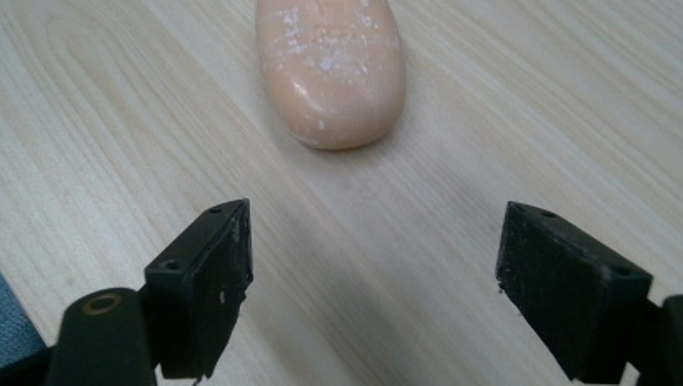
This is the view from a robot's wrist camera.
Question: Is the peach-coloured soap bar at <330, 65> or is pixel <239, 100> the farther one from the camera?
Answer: Pixel <239, 100> is further away.

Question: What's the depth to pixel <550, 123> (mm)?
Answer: About 165 millimetres.

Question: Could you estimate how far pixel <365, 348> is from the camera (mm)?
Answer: It's 132 millimetres away.

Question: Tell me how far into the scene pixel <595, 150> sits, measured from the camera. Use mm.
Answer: I'd estimate 163 millimetres.

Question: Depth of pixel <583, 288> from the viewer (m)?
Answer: The depth is 0.068 metres.

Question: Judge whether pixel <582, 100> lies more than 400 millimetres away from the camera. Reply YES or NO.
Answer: NO

